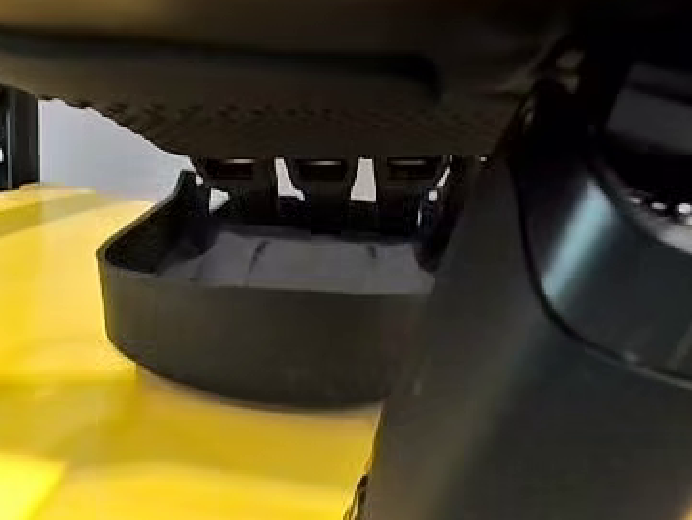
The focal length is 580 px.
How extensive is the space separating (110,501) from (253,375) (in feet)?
0.18

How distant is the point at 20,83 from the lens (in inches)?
2.57

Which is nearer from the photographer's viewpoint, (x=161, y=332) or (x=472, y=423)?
(x=472, y=423)

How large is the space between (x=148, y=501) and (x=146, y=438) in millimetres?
27

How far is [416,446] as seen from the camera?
0.06 meters

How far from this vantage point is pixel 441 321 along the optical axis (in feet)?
0.20

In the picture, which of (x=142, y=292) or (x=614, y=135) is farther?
(x=142, y=292)

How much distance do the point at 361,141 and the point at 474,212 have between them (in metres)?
0.03

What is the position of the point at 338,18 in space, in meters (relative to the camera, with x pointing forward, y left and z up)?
(0.051, 0.001, 0.021)

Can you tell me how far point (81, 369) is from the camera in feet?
0.64

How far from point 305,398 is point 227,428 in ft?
0.08

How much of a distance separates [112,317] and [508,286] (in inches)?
6.55

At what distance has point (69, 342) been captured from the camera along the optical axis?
8.35 inches

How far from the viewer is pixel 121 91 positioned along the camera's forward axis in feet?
0.21

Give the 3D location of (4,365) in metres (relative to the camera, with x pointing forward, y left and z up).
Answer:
(0.190, 0.108, -0.034)

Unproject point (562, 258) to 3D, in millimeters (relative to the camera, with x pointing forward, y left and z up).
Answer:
(47, -18, 0)

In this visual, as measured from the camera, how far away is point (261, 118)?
0.08m

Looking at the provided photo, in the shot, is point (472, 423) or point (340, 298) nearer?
point (472, 423)

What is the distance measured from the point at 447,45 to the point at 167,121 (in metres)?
0.04

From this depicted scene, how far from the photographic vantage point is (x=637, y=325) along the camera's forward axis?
0.04 m

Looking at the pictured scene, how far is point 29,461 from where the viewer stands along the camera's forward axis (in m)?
0.14
